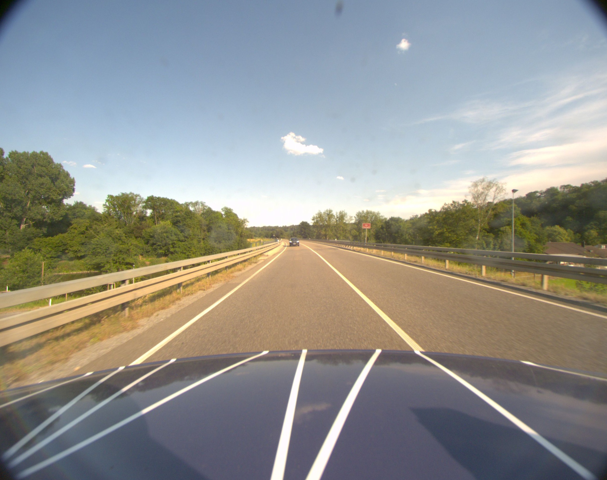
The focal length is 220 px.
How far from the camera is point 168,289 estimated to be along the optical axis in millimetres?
5420

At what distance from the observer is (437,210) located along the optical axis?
40403 mm

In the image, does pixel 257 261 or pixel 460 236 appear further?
pixel 460 236

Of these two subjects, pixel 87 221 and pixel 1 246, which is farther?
pixel 87 221

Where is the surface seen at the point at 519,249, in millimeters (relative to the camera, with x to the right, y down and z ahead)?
(41663, 1803, 41797)

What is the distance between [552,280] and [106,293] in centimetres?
1003

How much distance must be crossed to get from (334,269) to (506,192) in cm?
4850

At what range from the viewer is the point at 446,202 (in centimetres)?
3909

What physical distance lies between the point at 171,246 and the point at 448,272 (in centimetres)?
8694

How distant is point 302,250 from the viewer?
2733 centimetres

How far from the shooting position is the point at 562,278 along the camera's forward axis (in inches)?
205

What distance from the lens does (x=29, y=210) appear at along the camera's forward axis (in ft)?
219

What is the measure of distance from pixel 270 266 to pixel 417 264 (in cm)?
834

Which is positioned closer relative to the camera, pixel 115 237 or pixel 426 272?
pixel 426 272

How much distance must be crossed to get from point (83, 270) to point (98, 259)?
6.64 metres

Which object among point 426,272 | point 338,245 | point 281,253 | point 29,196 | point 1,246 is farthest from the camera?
point 29,196

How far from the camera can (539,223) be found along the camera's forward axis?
45255 millimetres

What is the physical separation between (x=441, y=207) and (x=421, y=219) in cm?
507

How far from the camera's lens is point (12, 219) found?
63.4m

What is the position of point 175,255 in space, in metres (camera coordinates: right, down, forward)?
(-44.38, 5.43, 76.01)

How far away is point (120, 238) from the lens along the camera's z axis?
2883 inches

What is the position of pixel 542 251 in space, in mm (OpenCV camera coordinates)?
(50494, 2508, 45821)

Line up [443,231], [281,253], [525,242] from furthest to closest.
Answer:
[525,242] > [443,231] > [281,253]
